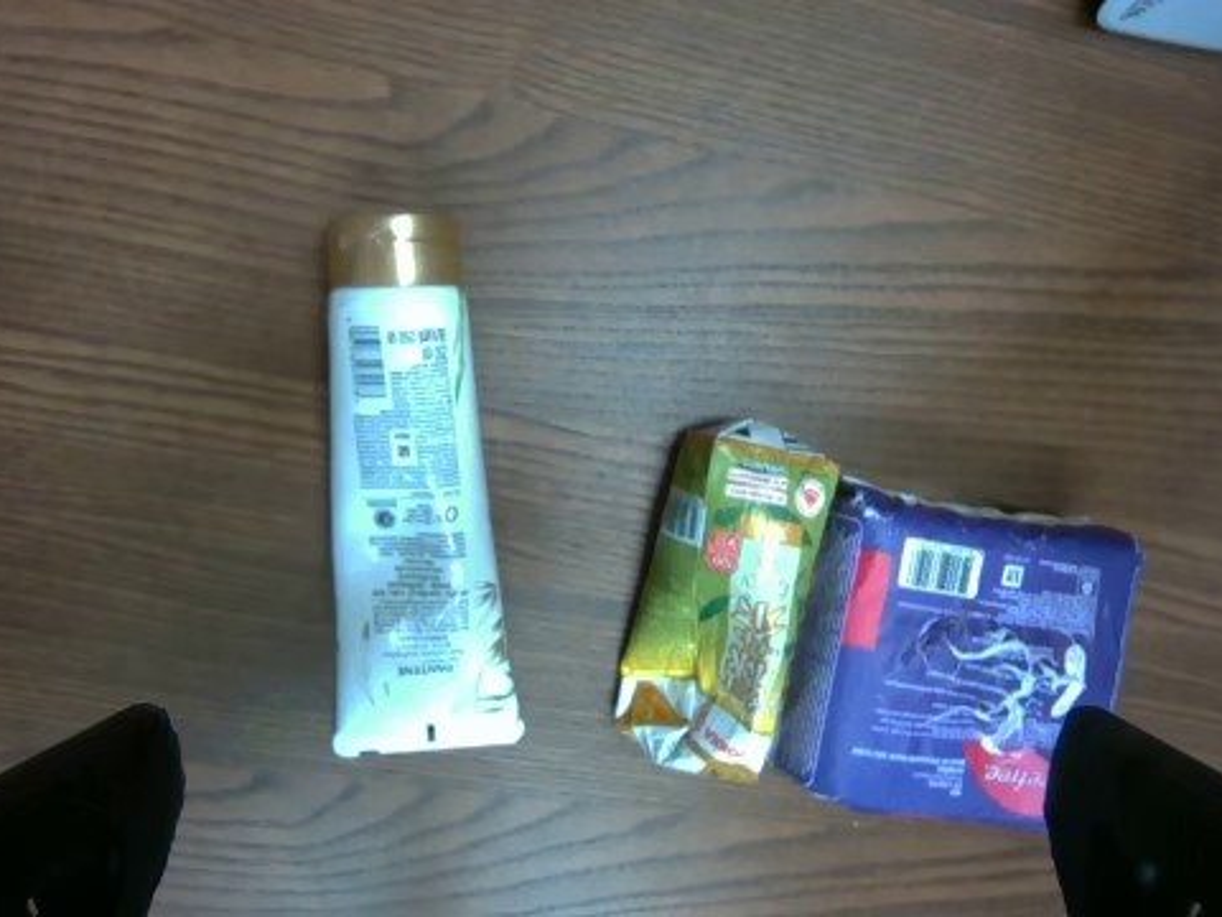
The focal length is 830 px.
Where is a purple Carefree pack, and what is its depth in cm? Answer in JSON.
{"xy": [971, 599], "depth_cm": 31.6}
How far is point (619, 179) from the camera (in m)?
0.339
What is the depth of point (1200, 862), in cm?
6.4
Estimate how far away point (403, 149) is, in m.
0.326
